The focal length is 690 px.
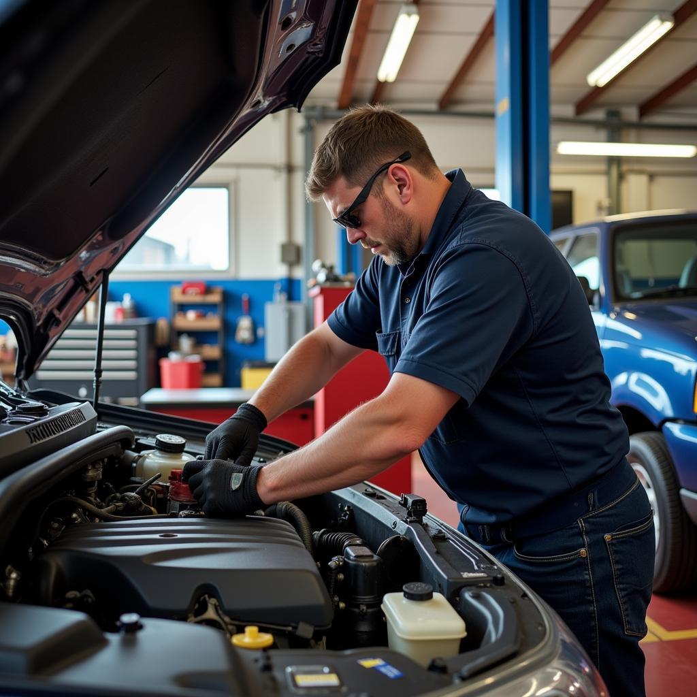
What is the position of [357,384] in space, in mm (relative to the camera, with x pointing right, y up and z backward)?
(52, -207, -3936)

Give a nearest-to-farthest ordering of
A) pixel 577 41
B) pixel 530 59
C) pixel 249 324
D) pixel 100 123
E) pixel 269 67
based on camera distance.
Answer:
1. pixel 100 123
2. pixel 269 67
3. pixel 530 59
4. pixel 577 41
5. pixel 249 324

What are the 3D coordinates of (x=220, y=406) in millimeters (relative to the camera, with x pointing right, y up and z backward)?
(-714, -320, -3852)

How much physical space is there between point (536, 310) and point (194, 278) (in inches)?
326

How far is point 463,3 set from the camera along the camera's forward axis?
21.9ft

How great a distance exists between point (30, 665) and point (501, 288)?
2.98ft

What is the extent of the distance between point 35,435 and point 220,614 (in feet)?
1.63

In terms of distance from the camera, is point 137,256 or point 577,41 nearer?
point 577,41

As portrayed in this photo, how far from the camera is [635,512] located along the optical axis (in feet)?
4.64

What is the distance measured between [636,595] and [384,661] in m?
0.76

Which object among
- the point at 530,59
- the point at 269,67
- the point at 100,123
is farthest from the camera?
the point at 530,59

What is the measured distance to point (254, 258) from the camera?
9266 mm

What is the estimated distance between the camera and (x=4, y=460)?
1072mm

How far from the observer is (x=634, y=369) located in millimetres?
2844

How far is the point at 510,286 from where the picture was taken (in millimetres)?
1251

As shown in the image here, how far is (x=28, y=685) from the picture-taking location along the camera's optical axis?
0.68 metres

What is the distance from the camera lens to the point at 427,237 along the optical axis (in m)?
1.52

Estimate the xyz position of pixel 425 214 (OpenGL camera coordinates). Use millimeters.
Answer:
(167, 289, -1498)

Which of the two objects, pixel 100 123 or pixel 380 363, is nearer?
pixel 100 123

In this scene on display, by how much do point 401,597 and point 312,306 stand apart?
26.8 ft

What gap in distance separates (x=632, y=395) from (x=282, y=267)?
6.86m

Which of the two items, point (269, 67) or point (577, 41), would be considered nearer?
point (269, 67)

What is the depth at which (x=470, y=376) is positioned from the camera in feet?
3.88
